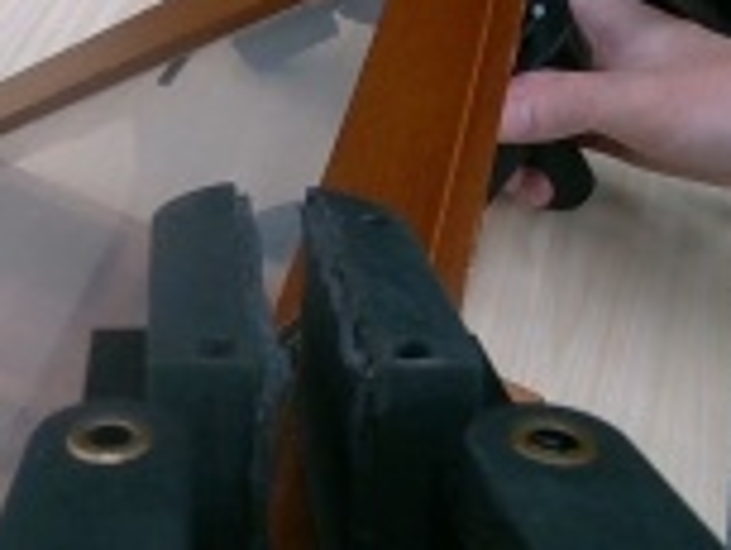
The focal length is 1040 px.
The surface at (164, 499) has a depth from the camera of 6.6 cm.
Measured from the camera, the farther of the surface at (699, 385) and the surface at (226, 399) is the surface at (699, 385).
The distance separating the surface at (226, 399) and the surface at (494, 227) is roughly 35.7 cm.
